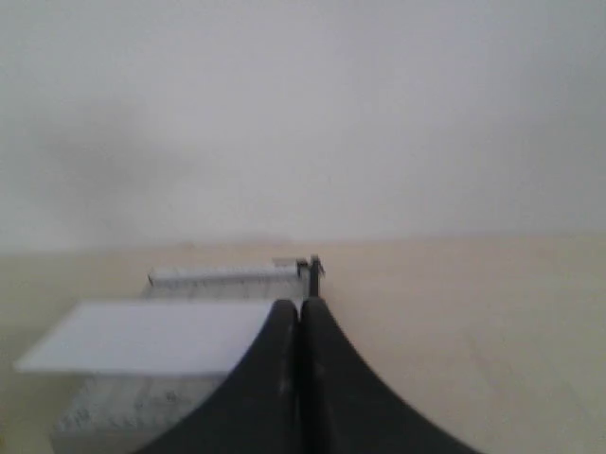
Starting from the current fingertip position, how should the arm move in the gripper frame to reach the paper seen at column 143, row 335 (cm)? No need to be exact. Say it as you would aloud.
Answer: fourteen centimetres left / eighteen centimetres down / twenty-six centimetres forward
